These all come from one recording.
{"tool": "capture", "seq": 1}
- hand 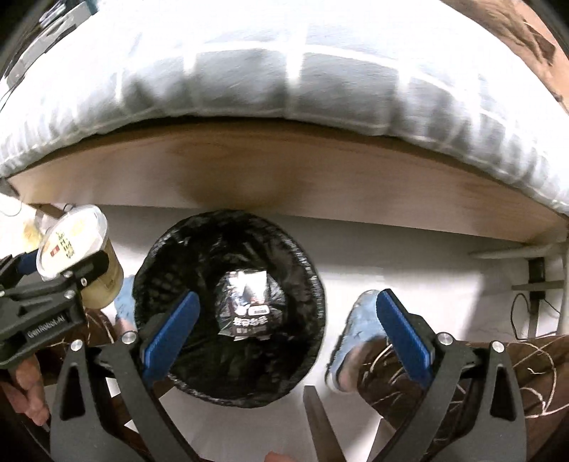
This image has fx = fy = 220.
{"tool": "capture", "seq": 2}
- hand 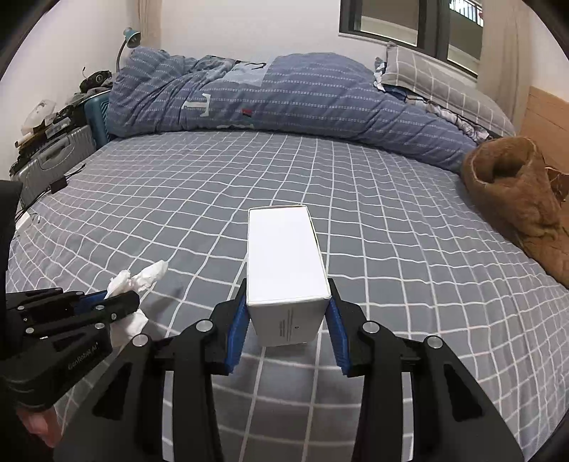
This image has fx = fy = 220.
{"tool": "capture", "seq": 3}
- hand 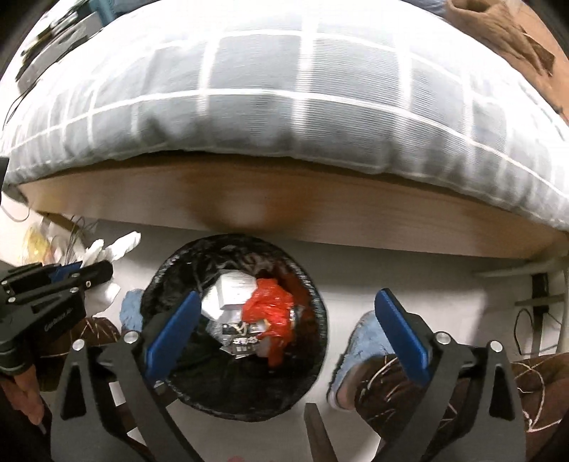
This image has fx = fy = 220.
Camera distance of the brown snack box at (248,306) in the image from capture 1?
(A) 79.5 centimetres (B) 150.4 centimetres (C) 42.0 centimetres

C

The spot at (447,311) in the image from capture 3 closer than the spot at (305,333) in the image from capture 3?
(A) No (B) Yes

A

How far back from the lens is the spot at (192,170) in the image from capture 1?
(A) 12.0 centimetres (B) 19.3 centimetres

B

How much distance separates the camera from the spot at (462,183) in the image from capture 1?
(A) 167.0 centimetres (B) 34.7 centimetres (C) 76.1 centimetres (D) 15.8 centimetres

D

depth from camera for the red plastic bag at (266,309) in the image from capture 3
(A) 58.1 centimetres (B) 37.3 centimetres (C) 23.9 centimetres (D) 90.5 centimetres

B

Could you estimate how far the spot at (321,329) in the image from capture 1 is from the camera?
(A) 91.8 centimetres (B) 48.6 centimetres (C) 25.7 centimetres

C

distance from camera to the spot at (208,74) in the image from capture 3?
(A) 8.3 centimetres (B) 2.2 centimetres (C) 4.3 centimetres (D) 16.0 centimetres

A

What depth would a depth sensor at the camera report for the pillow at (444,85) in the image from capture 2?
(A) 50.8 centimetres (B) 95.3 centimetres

A

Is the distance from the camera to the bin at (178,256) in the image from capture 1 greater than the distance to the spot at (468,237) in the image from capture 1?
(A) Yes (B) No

B

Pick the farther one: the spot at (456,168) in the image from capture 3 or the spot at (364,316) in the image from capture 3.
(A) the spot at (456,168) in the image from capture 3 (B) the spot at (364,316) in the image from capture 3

B

